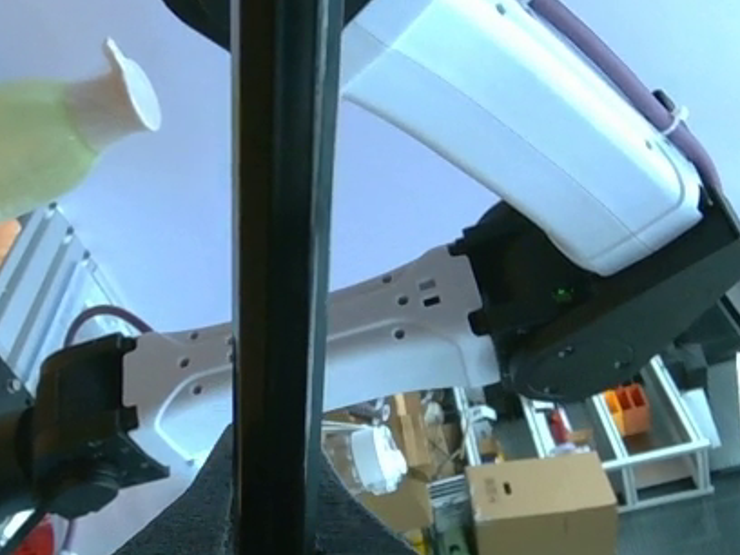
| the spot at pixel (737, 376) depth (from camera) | 465.4 centimetres |
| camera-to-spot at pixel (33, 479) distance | 42.5 centimetres |
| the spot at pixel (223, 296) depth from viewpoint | 78.9 centimetres |
